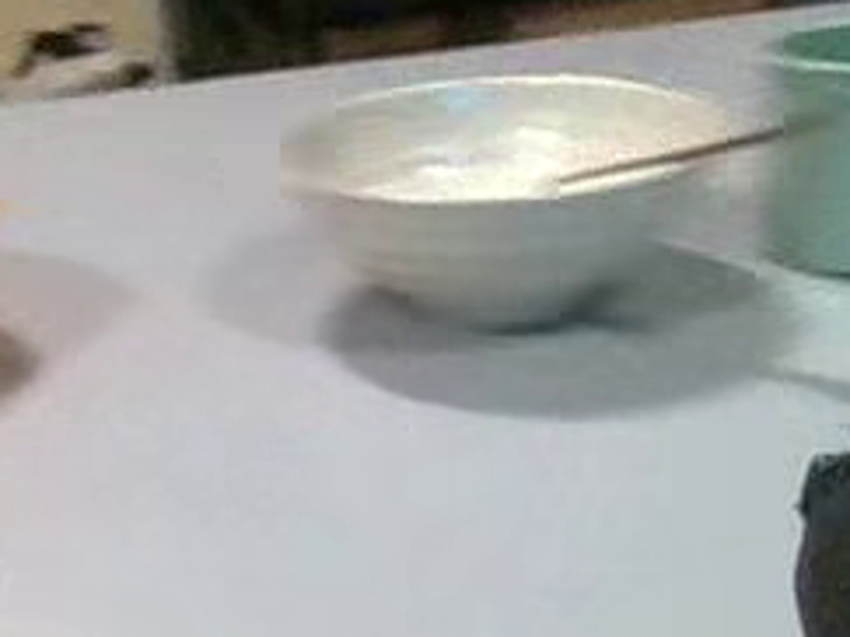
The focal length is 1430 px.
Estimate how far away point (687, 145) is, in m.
0.50
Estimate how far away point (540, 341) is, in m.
0.49
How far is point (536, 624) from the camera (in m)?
0.34
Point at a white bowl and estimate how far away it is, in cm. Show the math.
Location: (428, 243)
Opposite edges: (306, 203), (680, 203)
Size in pixels = 680 − 306 = 374 px
True size ≈ 12.1 cm
Distance from the camera = focal length × true size / size in pixels = 1430 × 12.1 / 374 = 46.3 cm
